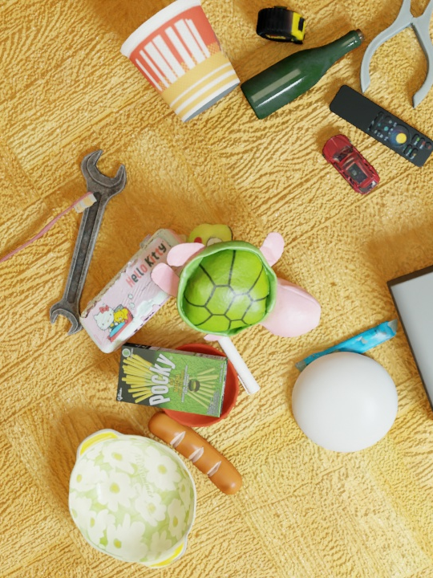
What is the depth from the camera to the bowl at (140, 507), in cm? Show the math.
Edges: (133, 434), (133, 562)
Real span across the view ~ 18.8 cm
Span in pixels = 562 - 434 = 128 px
Focal length ~ 740 px
Distance from the camera = focal length * real span / span in pixels = 740 * 18.8 / 128 = 108.7 cm
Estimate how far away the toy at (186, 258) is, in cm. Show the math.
Edges: (152, 272), (318, 322)
Real span across the view ~ 23.2 cm
Span in pixels = sqrt((318 - 152)**2 + (322 - 272)**2) = 173 px
Distance from the camera = focal length * real span / span in pixels = 740 * 23.2 / 173 = 99.2 cm
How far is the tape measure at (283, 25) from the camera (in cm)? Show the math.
Edges: (256, 26), (304, 26)
Real span across the view ~ 6.4 cm
Span in pixels = 304 - 256 = 48 px
Distance from the camera = focal length * real span / span in pixels = 740 * 6.4 / 48 = 98.7 cm
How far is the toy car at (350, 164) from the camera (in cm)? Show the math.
Edges: (328, 139), (372, 190)
Real span across the view ~ 9.2 cm
Span in pixels = sqrt((372 - 328)**2 + (190 - 139)**2) = 67 px
Distance from the camera = focal length * real span / span in pixels = 740 * 9.2 / 67 = 101.6 cm
